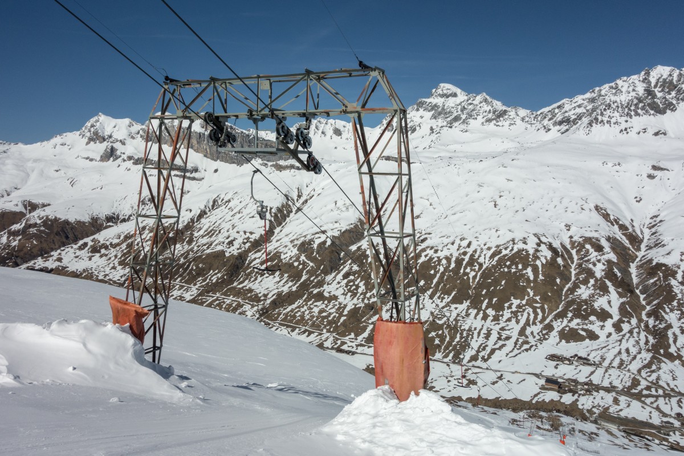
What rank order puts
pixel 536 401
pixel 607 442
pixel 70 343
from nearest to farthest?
pixel 70 343, pixel 607 442, pixel 536 401

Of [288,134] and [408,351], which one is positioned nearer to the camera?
[408,351]

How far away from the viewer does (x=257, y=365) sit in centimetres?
2552

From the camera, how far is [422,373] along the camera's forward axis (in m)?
14.2

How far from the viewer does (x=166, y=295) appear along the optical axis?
757 inches

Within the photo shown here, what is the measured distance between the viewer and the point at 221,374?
20531 mm

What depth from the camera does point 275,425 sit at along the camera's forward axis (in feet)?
37.2

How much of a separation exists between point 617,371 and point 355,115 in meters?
84.6

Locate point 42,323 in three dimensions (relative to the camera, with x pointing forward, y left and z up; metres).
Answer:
(22.92, 15.39, -4.91)

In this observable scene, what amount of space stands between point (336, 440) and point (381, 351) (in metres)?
5.14

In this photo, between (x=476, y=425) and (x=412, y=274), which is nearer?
(x=476, y=425)

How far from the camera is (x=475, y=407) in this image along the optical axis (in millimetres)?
56844

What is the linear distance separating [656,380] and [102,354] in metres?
89.4

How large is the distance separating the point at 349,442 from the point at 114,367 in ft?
23.6

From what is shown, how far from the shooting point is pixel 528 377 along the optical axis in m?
78.8

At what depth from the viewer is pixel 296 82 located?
1697 centimetres

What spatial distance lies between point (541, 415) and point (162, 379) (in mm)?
59344

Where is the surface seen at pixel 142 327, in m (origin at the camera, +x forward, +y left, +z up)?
(16.58, 7.42, -3.70)

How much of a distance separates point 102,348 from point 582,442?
84.2ft

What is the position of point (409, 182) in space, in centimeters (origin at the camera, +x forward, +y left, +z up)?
(1620, -245, 167)

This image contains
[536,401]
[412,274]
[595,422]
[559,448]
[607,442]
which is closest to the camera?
[559,448]

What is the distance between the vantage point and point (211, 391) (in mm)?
15109
